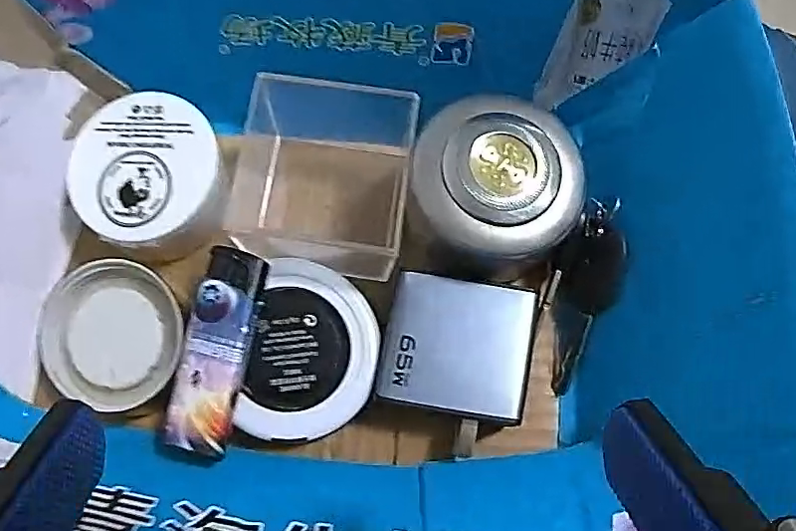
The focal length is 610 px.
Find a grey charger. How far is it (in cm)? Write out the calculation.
Pixel: (462, 345)
Opposite edges: (385, 336), (530, 360)
Size in the image = √((530 - 385)² + (360 - 336)²) = 147 px
Physical size ≈ 5.7 cm
Distance from the camera = focal length · physical size / size in the image = 610 · 5.7 / 147 = 23.7 cm
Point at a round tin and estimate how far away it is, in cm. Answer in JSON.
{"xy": [501, 179], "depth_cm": 22.3}
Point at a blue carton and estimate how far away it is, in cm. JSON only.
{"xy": [676, 184], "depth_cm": 21.9}
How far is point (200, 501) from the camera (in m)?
0.20
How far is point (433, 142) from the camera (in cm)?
23.1
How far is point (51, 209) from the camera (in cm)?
26.4
